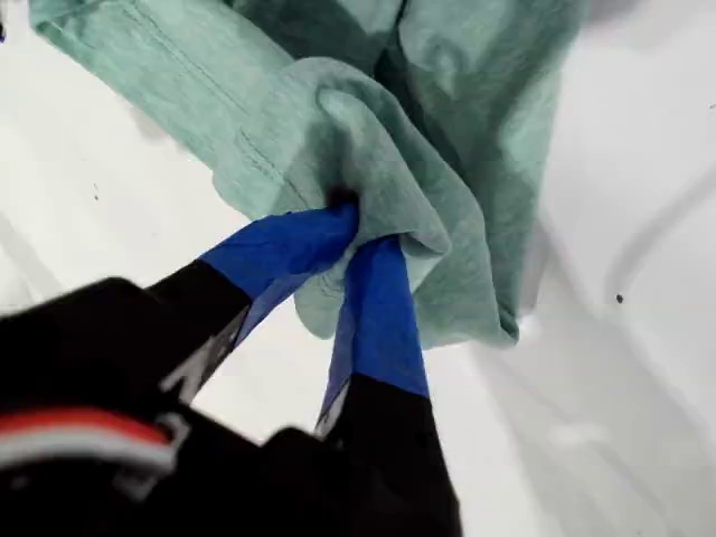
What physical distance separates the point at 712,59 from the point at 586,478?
0.567 ft

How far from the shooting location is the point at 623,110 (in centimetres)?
16.1

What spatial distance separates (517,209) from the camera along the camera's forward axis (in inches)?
7.33

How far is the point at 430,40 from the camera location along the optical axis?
0.542 feet

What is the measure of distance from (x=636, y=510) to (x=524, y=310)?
0.10 m

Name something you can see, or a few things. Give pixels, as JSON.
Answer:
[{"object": "table", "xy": [638, 369]}]

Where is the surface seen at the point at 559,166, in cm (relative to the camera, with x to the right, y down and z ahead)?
(6.7, -3.3, 17.9)

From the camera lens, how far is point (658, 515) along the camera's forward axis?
0.738 ft

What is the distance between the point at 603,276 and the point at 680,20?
0.08 meters

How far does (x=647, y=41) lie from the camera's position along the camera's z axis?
15.0 cm

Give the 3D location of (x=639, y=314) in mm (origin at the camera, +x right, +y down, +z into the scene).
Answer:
(98, 16, 190)

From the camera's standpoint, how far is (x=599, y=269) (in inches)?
7.48

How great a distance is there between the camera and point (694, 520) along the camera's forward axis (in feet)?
0.71

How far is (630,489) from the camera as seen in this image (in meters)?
0.23
